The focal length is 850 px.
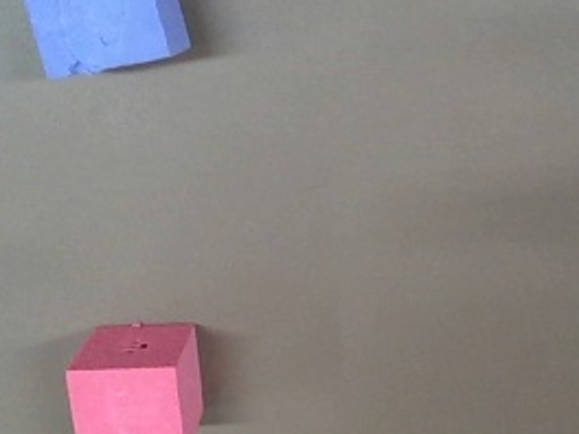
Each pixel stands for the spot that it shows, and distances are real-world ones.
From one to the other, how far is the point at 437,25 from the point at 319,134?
9.1 centimetres

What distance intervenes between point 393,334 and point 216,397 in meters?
0.119

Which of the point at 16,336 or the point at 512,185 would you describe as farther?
the point at 16,336

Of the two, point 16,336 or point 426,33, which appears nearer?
point 426,33

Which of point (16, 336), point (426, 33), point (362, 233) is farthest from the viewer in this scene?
point (16, 336)

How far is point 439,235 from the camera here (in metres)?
0.504

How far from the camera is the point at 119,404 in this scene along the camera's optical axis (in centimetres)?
48.2

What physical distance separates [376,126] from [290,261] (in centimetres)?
9.7

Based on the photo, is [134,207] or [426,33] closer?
[426,33]

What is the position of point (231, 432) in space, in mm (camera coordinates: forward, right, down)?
(550, -36, 138)

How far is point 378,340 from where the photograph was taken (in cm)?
52.5

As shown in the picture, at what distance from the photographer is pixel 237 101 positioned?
1.610 ft

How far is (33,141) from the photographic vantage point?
506 millimetres

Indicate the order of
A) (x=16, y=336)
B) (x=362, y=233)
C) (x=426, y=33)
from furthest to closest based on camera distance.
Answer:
(x=16, y=336) → (x=362, y=233) → (x=426, y=33)

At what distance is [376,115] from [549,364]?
194mm

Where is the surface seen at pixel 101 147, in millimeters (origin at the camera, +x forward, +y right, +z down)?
(504, -105, -39)

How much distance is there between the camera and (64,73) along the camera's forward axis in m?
0.434

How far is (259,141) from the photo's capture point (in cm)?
49.6

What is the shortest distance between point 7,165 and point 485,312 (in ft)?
0.966

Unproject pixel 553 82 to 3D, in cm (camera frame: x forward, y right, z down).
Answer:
(47.4, 15.2, -7.8)

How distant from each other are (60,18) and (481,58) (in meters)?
0.223

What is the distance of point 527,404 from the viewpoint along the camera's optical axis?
1.742ft

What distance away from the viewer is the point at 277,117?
0.492 metres
